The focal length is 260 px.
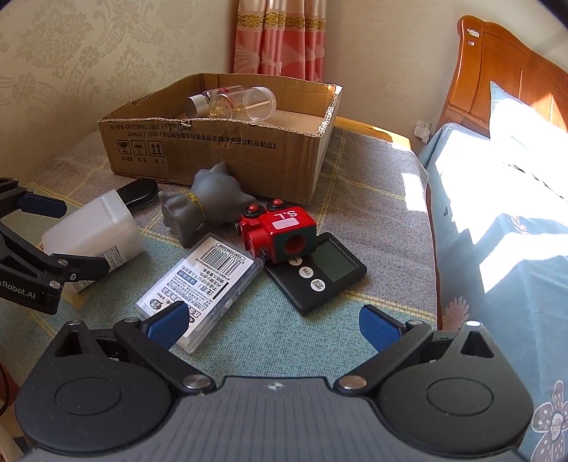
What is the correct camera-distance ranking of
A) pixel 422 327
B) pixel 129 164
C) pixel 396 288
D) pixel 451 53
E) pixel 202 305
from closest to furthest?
pixel 422 327, pixel 202 305, pixel 396 288, pixel 129 164, pixel 451 53

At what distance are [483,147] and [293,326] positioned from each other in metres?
1.138

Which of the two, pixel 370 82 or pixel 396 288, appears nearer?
pixel 396 288

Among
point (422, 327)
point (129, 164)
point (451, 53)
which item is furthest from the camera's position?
point (451, 53)

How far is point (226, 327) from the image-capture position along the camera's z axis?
0.575 feet

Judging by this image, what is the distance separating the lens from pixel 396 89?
1.119m

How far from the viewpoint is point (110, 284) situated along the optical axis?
188mm

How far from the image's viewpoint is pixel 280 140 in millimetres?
210

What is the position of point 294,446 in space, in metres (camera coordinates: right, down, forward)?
(0.004, 0.037, 0.038)

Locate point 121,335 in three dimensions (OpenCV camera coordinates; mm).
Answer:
(-50, 30, 73)

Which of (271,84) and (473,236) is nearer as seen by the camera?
(271,84)

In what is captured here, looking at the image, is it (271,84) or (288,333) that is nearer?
(288,333)

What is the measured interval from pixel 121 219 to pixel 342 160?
27.8 cm

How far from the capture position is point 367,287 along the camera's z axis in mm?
205

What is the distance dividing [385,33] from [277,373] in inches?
58.09

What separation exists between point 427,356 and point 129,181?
32.5cm

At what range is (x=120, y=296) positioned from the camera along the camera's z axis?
7.14 inches

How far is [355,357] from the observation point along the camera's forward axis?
164 mm

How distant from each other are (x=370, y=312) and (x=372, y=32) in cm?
143.6

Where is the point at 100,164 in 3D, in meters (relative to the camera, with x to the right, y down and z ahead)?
(-0.248, -0.114, 0.307)

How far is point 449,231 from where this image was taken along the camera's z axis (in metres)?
0.755

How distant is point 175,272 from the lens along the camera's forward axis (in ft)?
0.621

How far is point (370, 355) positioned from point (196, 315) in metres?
0.123
